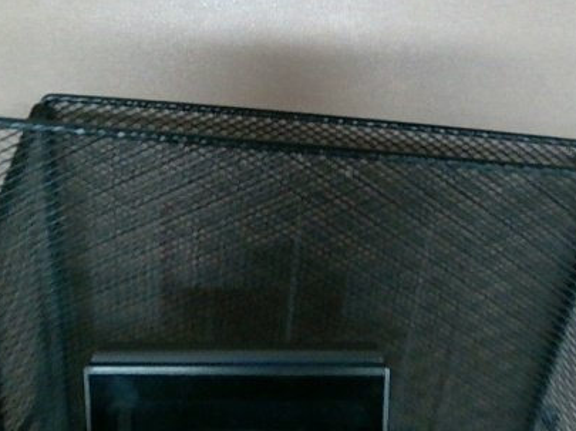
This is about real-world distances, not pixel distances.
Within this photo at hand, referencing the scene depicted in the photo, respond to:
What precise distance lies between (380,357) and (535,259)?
14.7cm

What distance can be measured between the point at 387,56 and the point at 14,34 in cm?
14.9

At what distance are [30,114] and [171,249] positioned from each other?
0.080m

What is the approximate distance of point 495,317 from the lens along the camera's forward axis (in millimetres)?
258

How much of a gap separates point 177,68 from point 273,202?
0.221 feet

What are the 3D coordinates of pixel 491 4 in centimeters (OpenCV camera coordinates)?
(7.9, -8.2, 22.0)

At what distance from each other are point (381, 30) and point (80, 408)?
21.4cm

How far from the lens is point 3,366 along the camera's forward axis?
20.9cm

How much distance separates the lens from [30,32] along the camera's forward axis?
0.221 metres

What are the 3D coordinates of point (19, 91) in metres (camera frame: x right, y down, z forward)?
(-0.110, -0.051, 0.227)

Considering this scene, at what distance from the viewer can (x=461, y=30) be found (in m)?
0.222

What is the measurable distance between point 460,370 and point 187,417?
0.579 ft

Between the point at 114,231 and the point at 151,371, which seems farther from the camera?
the point at 114,231

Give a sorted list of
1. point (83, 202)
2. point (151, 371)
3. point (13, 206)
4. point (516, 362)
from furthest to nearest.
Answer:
1. point (516, 362)
2. point (83, 202)
3. point (13, 206)
4. point (151, 371)

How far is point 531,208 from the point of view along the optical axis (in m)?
0.241

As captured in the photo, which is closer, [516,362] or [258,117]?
[258,117]

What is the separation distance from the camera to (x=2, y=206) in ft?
0.661

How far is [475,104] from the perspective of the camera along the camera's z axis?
23.1 cm

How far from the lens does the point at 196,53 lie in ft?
0.734

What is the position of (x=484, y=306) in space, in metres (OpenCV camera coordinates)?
(0.092, 0.043, 0.256)

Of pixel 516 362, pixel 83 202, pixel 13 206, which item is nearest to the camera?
pixel 13 206

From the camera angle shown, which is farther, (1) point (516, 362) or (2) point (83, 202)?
(1) point (516, 362)

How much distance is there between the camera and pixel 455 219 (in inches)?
9.55
